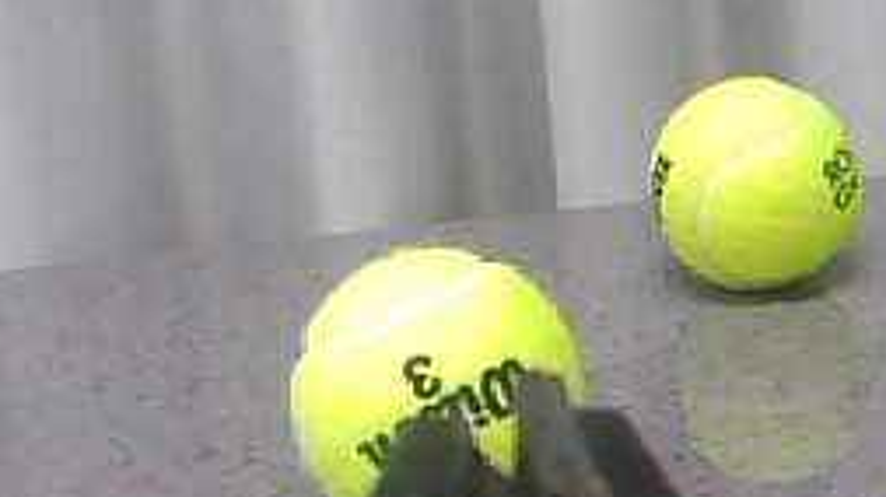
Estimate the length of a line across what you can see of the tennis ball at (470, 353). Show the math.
True size ≈ 6.8 cm
Endpoints: (290, 405), (570, 326)
Apparent size = √((570 - 290)² + (405 - 326)²) = 291 px
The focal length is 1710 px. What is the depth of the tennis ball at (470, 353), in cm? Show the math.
Distance from the camera = focal length · true size / apparent size = 1710 · 6.8 / 291 = 40.0 cm
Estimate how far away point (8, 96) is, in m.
0.672
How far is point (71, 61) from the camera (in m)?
0.683
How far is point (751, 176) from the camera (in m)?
0.530
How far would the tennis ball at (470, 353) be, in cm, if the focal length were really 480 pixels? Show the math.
Distance from the camera = focal length · true size / apparent size = 480 · 6.8 / 291 = 11.2 cm
